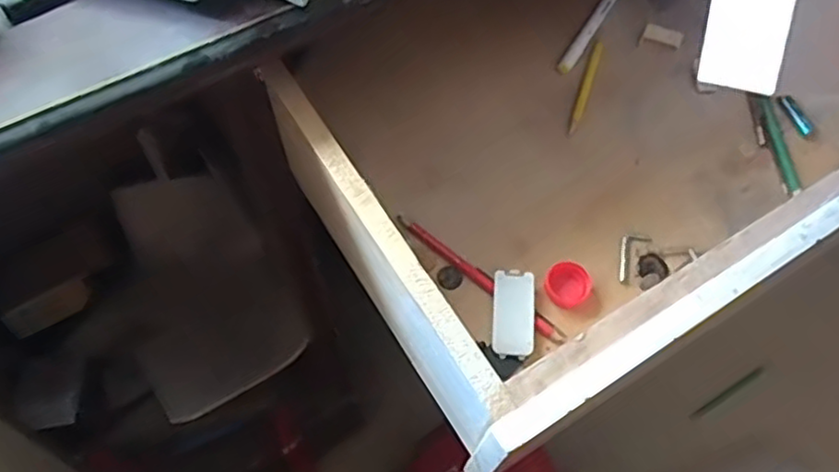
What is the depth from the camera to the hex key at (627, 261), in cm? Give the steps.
Edge pixels: (647, 237), (620, 283)
Real size across the view ≈ 4.0 cm
Size in the image = √((647 - 620)² + (283 - 237)²) = 53 px
Focal length ≈ 670 px
Distance from the camera = focal length · real size / size in the image = 670 · 4.0 / 53 = 50.6 cm
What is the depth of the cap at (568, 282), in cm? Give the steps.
Edge pixels: (543, 285), (593, 285)
Real size across the view ≈ 3.6 cm
Size in the image = 593 - 543 = 50 px
Distance from the camera = focal length · real size / size in the image = 670 · 3.6 / 50 = 48.2 cm
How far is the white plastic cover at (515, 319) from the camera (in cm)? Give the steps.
Edge pixels: (515, 270), (512, 356)
Real size across the view ≈ 6.0 cm
Size in the image = √((515 - 512)² + (356 - 270)²) = 86 px
Distance from the camera = focal length · real size / size in the image = 670 · 6.0 / 86 = 46.7 cm
